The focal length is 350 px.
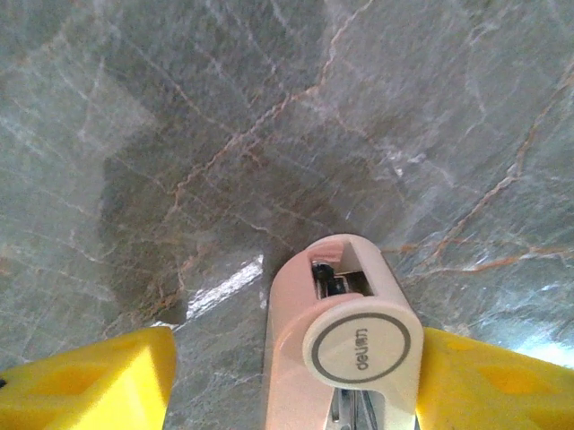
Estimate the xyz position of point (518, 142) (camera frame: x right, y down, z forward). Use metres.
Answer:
(0.057, -0.017, 0.087)

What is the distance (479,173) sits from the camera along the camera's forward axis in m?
0.089

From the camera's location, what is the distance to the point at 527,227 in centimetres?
9.9

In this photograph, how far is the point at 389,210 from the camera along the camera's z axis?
3.57 inches

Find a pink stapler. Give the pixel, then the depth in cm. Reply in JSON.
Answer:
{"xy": [309, 287], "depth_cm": 7.8}

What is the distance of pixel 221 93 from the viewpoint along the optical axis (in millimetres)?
73

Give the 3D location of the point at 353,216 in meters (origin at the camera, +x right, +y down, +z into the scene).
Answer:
(0.016, 0.001, 0.090)

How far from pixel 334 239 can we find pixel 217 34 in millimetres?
54

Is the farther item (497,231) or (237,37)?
(497,231)

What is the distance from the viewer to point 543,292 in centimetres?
11.1

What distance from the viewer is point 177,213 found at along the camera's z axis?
84mm

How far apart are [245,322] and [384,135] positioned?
0.064 metres

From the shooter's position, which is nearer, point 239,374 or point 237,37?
point 237,37

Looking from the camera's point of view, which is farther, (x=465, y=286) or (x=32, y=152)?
(x=465, y=286)

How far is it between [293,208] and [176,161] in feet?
0.097

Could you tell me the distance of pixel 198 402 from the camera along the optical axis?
11.4 centimetres

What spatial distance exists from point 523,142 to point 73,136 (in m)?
0.105

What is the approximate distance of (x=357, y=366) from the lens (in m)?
0.075
